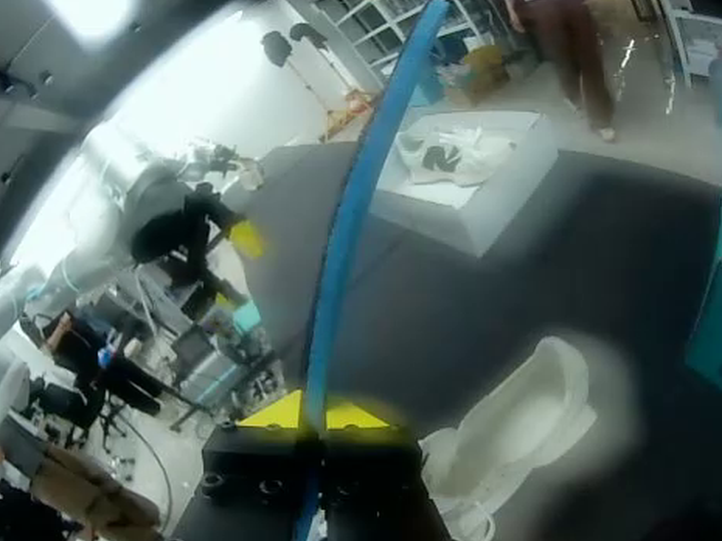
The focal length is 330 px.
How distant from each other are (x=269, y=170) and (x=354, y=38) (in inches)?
143.52

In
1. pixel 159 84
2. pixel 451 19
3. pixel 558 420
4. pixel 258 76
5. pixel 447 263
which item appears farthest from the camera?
pixel 258 76

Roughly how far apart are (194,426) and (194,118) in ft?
12.300

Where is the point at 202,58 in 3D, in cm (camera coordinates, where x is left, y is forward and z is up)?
(204.4, 339.4, 292.2)

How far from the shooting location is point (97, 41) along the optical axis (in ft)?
8.030

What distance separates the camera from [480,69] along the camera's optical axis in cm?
261.0

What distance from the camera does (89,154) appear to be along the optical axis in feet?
1.167

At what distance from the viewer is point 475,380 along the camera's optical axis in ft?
1.218

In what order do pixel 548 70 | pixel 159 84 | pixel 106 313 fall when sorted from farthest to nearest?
1. pixel 159 84
2. pixel 548 70
3. pixel 106 313

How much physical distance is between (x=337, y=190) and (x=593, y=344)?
89.1 centimetres

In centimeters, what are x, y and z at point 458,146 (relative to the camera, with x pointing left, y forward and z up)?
(-20.6, 62.0, 25.0)

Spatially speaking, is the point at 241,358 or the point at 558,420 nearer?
the point at 558,420

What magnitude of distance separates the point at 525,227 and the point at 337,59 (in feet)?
16.013

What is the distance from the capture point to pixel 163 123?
3.451 meters

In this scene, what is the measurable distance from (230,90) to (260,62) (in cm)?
59.8

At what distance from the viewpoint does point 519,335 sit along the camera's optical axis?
37.5 cm

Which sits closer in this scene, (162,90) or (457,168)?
(457,168)

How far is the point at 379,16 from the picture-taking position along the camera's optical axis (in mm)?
3543

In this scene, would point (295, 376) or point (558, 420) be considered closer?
point (558, 420)

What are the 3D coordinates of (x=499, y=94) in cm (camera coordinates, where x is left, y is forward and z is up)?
(-140.8, 268.2, 170.1)

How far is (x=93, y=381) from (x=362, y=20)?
5.370 metres

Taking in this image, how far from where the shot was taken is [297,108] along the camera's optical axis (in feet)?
13.890

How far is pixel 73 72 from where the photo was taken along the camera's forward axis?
2.411 meters
